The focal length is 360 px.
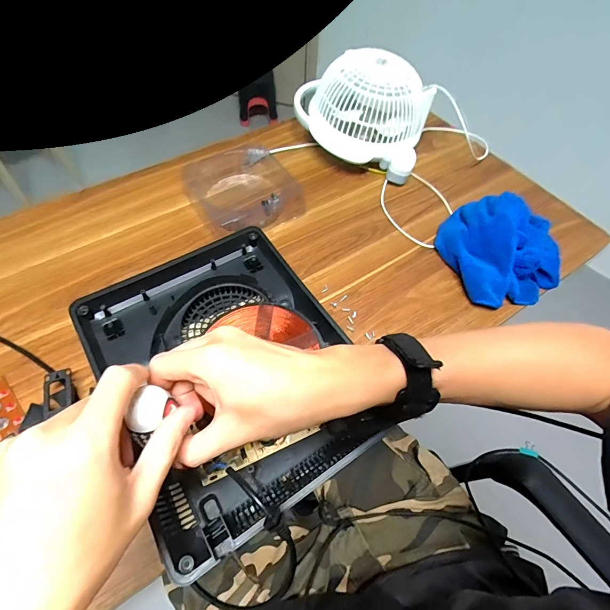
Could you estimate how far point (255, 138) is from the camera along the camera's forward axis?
77.5 centimetres

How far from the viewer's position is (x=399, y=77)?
0.659 m

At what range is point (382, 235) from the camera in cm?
62.3

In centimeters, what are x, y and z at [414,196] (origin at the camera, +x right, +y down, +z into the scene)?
(21.3, -21.1, 69.5)

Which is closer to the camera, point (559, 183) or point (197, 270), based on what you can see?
point (197, 270)

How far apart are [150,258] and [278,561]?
1.583 feet

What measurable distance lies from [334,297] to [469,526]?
374 millimetres

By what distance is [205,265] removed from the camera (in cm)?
52.1

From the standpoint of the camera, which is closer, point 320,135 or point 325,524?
point 325,524

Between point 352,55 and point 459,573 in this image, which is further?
point 352,55

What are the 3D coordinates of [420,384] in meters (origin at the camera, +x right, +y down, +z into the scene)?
(0.084, 0.058, 0.260)

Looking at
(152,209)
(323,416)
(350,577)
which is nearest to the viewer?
(323,416)

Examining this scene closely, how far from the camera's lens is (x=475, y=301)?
21.55 inches

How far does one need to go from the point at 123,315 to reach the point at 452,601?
0.509 metres

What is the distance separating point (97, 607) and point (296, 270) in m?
0.454

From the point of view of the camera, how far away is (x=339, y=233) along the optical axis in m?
0.626

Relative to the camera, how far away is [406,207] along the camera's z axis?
695 mm

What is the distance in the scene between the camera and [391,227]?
633 millimetres

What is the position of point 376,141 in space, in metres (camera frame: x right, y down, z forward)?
(0.134, -0.309, 0.674)

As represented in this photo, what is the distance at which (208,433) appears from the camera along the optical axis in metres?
0.240

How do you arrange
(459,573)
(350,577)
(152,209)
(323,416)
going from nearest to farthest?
(323,416) → (459,573) → (350,577) → (152,209)

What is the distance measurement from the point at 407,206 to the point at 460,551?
0.568 m

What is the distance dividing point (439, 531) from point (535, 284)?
39.2 centimetres
